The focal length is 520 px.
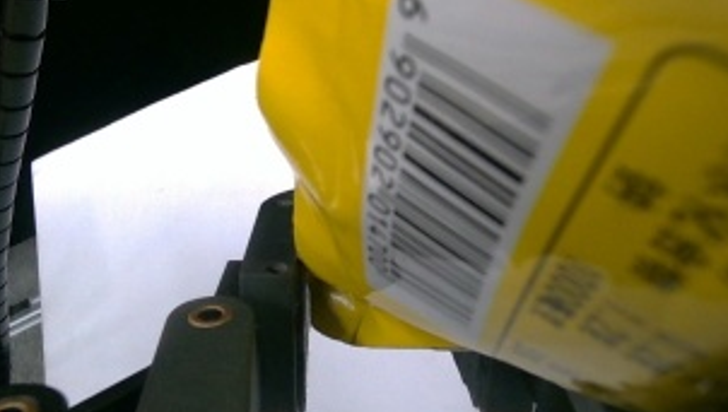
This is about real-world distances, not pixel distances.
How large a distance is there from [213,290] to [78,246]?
0.380 ft

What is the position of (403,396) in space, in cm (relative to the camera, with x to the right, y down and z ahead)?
(1.6, 7.8, 21.6)

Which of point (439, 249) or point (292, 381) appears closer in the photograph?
point (439, 249)

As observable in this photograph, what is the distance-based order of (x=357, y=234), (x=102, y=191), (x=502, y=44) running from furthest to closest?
(x=102, y=191)
(x=357, y=234)
(x=502, y=44)

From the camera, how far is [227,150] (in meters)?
0.360

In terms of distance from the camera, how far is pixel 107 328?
0.272 metres

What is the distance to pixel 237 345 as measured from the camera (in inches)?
2.64

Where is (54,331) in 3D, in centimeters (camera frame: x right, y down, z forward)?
(-17.2, 7.0, 27.8)

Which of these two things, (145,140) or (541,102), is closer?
(541,102)

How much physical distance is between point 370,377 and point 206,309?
0.536ft

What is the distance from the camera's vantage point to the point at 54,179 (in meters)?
0.380

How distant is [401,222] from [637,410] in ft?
0.114

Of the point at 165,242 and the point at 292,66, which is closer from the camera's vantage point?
the point at 292,66

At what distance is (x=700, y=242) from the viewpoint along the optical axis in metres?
0.045

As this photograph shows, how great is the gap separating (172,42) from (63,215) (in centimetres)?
54.9

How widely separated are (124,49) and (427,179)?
2.820ft

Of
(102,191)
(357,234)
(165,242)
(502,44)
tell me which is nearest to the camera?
(502,44)

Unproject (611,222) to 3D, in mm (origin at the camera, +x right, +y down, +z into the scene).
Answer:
(22, 2, 48)

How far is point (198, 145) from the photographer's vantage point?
37.2cm

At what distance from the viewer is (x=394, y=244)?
0.214 feet

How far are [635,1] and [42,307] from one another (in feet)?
1.104

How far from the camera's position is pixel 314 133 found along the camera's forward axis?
0.216 feet

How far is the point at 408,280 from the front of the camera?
0.223 ft
